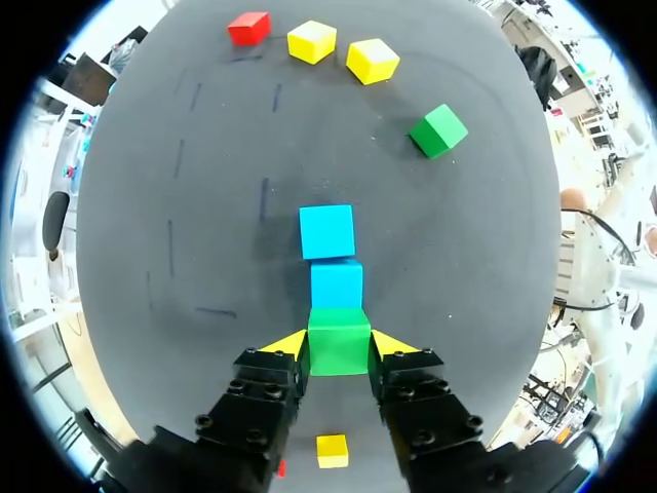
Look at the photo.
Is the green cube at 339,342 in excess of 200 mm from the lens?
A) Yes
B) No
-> B)
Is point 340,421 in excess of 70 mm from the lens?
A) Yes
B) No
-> A)
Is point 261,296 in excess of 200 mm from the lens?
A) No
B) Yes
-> A)
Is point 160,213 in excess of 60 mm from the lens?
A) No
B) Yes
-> B)
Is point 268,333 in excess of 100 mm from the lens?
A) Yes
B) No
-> A)
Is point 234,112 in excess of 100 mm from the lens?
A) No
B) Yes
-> B)
